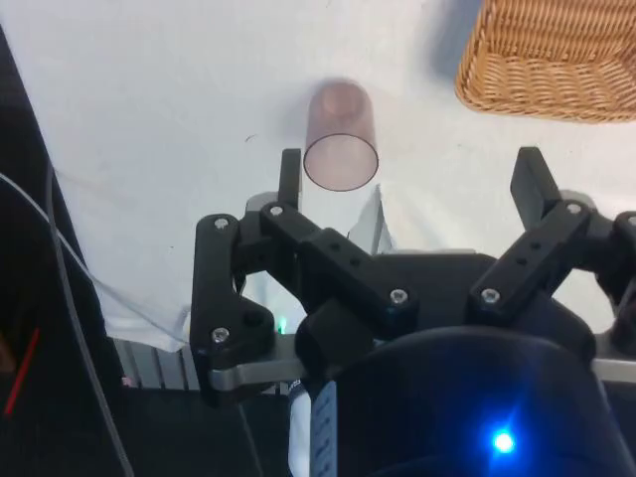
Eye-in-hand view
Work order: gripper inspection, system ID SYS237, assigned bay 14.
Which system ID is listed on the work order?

The system ID listed is SYS237.

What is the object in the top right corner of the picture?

A brown wicker basket

Of the two, the surface at <45, 98> and the cup seen at <342, 148>, which one is farther back?

The surface at <45, 98>.

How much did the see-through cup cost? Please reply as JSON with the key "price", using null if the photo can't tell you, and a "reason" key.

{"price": null, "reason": "The photo does not show what the cup cost."}

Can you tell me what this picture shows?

A black robot gripper with a glowing blue light is held over a white surface with a translucent pinkish cup and a wicker basket on it.

